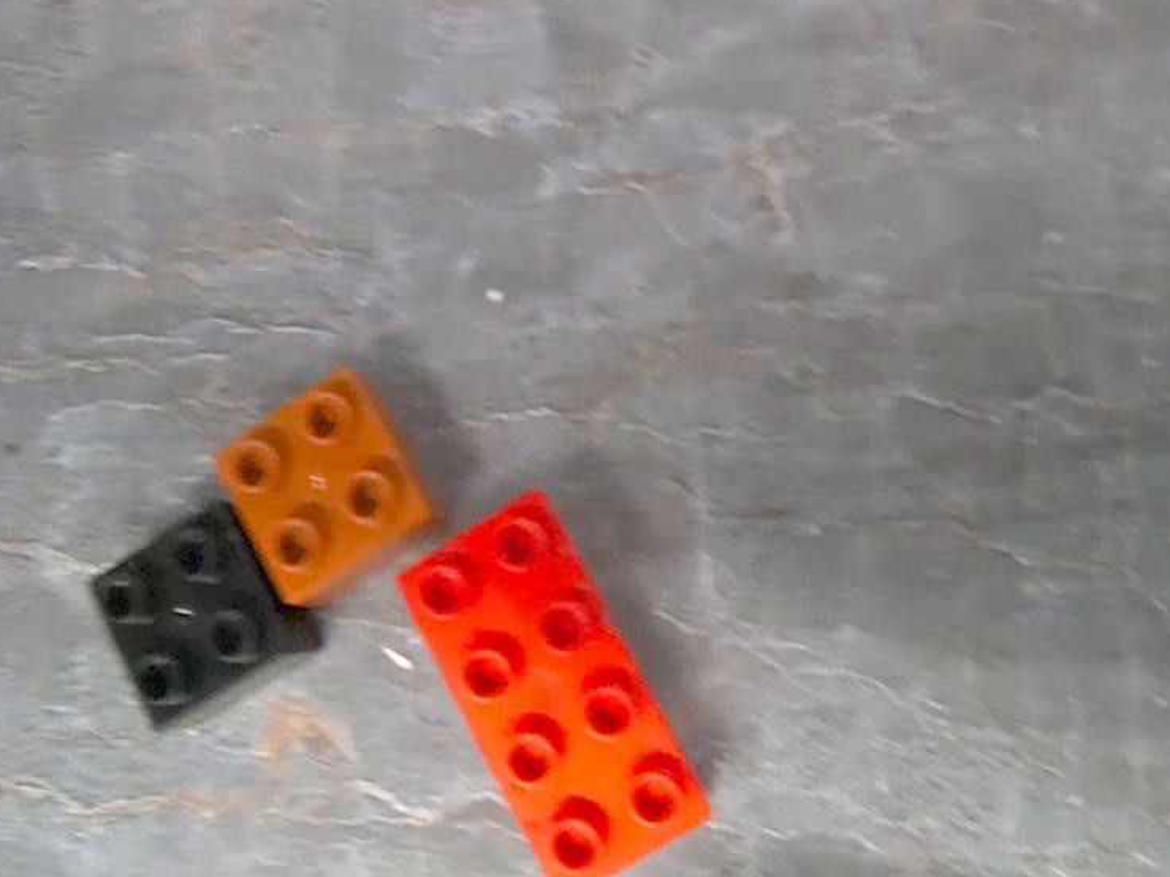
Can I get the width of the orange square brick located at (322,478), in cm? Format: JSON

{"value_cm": 3.3}

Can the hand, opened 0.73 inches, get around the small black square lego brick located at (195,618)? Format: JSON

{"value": false}

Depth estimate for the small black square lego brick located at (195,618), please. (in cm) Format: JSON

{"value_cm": 20.3}

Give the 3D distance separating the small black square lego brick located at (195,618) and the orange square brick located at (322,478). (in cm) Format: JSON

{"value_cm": 3.5}

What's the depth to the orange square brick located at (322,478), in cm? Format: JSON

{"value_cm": 20.1}

